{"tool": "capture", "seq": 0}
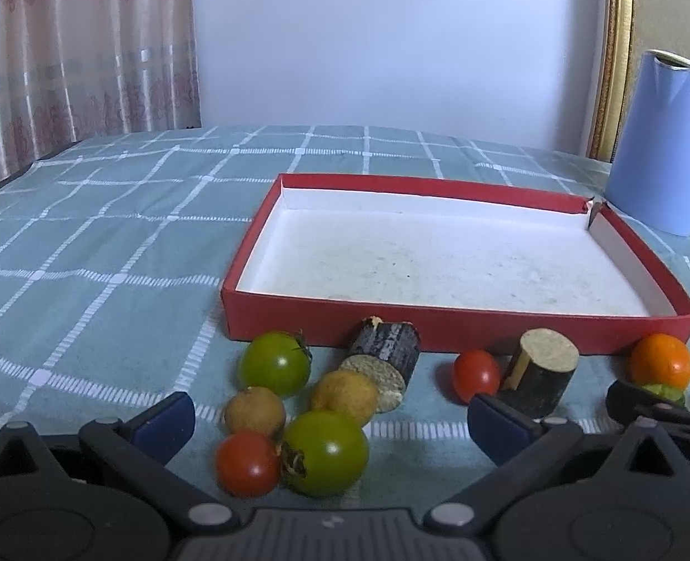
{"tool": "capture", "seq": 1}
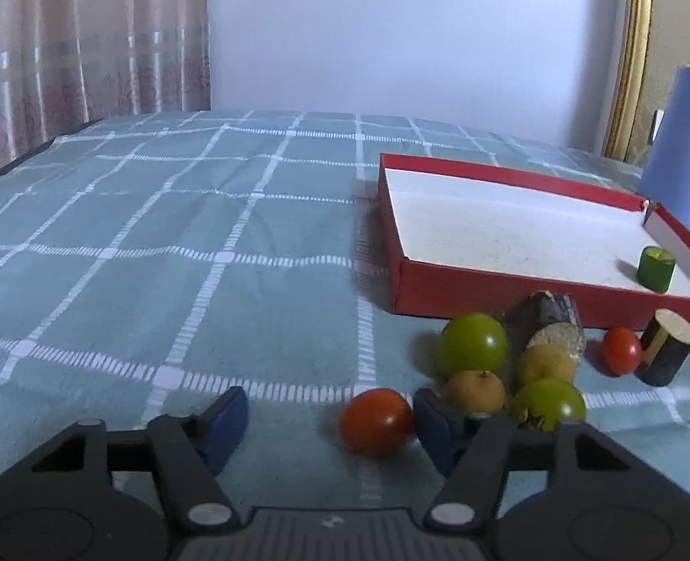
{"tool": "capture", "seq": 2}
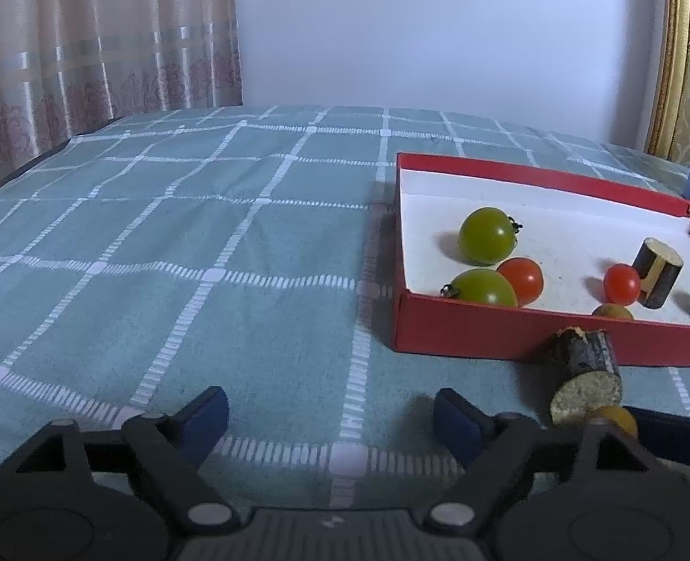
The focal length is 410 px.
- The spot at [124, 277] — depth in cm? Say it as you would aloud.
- Twenty-three centimetres.
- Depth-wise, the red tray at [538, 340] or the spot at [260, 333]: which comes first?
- The red tray at [538, 340].
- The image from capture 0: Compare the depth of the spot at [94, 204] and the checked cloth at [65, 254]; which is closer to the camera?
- The checked cloth at [65, 254].
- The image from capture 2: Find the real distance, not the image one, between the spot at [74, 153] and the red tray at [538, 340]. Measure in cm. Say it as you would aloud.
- Fifty-eight centimetres.
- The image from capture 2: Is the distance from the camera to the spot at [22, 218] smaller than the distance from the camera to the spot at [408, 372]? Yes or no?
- No.
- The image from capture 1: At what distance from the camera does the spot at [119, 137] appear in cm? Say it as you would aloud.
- Fifty centimetres.
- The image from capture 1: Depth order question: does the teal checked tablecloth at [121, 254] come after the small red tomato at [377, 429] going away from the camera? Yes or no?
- Yes.
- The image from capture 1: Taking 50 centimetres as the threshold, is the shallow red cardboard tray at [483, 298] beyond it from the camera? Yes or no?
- No.
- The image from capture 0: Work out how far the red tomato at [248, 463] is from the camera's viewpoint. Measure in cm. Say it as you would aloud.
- Fourteen centimetres.
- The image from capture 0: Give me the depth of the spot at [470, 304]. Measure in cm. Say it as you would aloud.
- Twenty-six centimetres.
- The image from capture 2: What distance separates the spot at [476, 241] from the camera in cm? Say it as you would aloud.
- Twenty-three centimetres.
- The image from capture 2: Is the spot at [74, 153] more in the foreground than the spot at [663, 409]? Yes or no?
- No.
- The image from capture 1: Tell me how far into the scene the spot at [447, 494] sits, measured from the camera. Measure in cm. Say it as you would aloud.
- Seven centimetres.
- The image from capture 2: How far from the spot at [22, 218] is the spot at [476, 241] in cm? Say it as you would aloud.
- Thirty-nine centimetres.
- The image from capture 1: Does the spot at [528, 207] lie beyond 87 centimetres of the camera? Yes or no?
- No.
